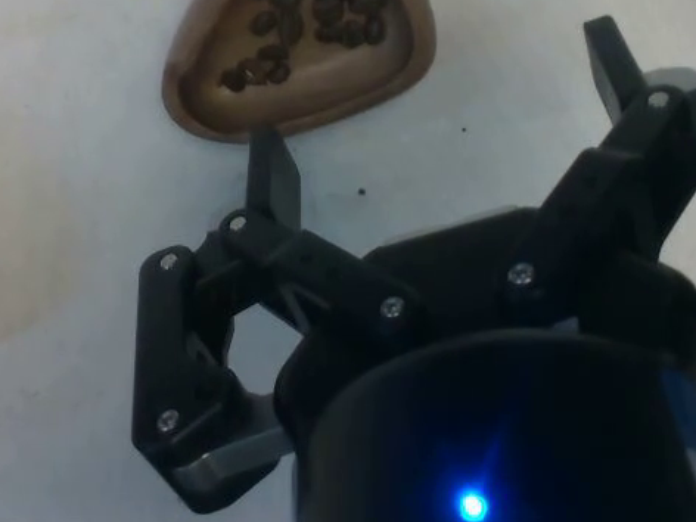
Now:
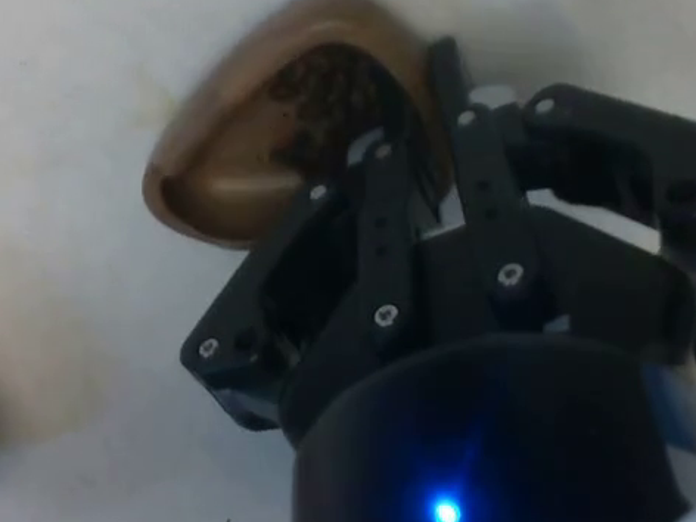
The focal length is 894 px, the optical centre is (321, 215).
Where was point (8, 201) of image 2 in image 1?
[11, 60]
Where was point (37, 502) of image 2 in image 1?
out of view
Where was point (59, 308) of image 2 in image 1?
[39, 185]
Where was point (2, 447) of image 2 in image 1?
out of view
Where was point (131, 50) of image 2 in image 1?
out of view
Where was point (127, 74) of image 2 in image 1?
out of view
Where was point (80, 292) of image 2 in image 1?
[64, 167]
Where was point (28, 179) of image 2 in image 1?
[36, 37]
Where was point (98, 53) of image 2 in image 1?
out of view
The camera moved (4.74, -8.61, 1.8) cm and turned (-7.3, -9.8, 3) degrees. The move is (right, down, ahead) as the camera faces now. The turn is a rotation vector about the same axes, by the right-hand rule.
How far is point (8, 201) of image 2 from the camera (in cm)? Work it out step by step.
Same point in image 1: (11, 60)
Lens distortion: small
Without the rotation = (11, 60) rotated by (7.3, 9.8, -3) degrees = (158, -39)
Parallax in y = -39 - 201 = -240 px
Pixels from centre = -39 - 215 = -254 px
Depth = (focal length * move down - pixels from centre * move ahead) / parallax = (894 * (-8.61) - (-254) * 1.8) / (-240) = (-7697.34 - (-457.2)) / (-240) = -7240.14 / (-240) = 30.2 cm
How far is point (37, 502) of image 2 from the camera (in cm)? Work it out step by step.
Same point in image 1: out of view, so can't triangulate
Depth by eye ≈ 40.3 cm
